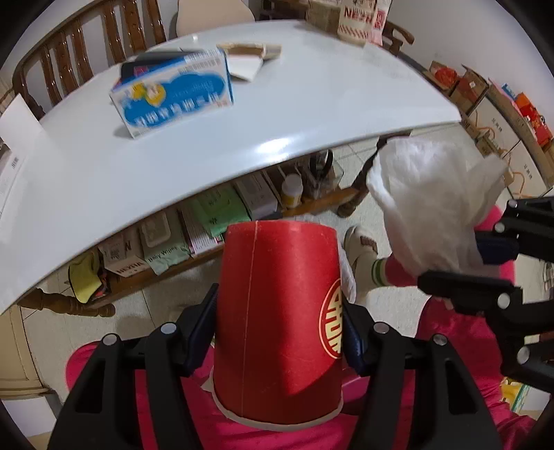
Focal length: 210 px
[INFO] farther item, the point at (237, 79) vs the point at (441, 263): point at (237, 79)
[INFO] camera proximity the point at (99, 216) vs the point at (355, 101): point at (99, 216)
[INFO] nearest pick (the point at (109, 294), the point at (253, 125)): point at (253, 125)
